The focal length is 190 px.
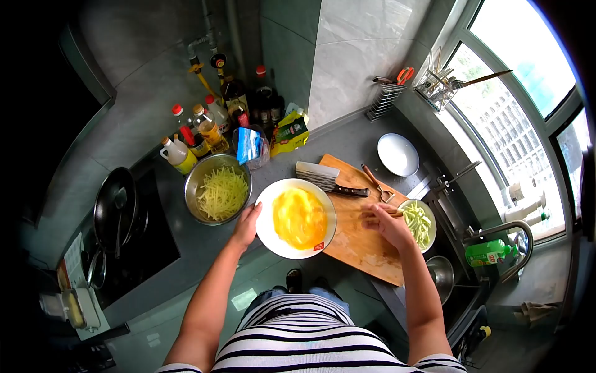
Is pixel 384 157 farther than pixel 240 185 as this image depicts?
Yes

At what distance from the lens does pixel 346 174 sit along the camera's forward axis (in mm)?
687

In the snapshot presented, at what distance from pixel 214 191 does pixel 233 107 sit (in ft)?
0.967

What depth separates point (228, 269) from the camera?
1.172 feet

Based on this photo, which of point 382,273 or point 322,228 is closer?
point 322,228

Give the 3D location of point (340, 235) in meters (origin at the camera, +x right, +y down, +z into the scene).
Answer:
(0.118, 0.138, 0.617)

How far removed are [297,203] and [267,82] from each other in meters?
0.545

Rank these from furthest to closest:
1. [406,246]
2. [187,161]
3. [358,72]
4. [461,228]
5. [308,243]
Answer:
[461,228] → [187,161] → [358,72] → [308,243] → [406,246]

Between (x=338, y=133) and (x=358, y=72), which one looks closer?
(x=358, y=72)

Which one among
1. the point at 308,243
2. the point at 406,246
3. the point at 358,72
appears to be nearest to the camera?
the point at 406,246

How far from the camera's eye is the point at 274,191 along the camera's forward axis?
0.484 metres

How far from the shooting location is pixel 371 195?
0.665 metres

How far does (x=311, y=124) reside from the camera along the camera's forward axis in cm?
67.2

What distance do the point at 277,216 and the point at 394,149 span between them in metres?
0.551

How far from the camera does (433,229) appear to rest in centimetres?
60.5

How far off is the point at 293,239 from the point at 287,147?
1.138 ft

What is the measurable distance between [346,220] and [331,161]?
0.724ft

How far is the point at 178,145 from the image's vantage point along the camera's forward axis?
0.523m

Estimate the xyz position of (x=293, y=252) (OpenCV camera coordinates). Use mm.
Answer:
(-27, 139, 433)

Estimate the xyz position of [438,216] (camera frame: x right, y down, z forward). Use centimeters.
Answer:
(62.8, 11.0, 73.6)

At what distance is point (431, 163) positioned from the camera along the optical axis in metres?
0.772

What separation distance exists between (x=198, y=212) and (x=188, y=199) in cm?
5.7

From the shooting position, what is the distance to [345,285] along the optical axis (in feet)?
4.008
